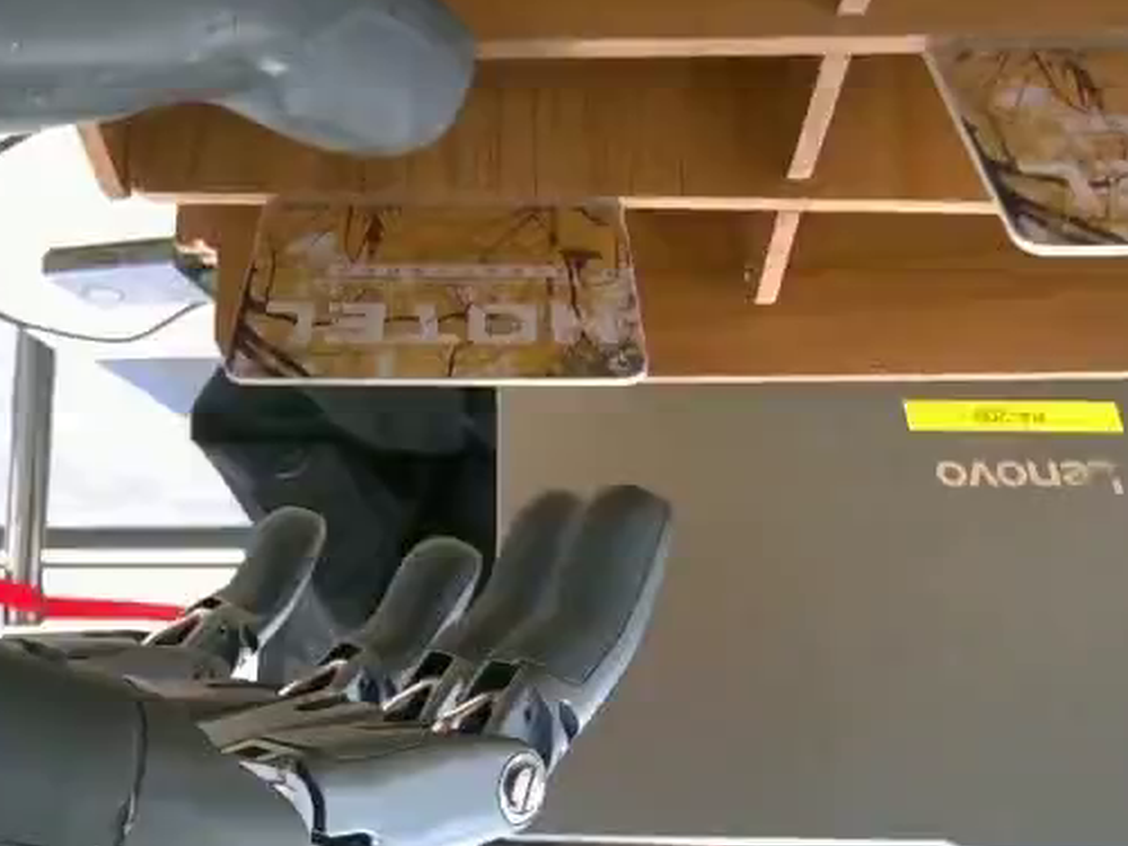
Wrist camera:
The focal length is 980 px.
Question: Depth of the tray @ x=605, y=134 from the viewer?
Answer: 15.1 cm

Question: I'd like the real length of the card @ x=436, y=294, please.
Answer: 5.5 cm

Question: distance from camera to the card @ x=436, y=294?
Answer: 13.6 cm

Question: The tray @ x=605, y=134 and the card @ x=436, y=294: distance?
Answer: 4.1 cm

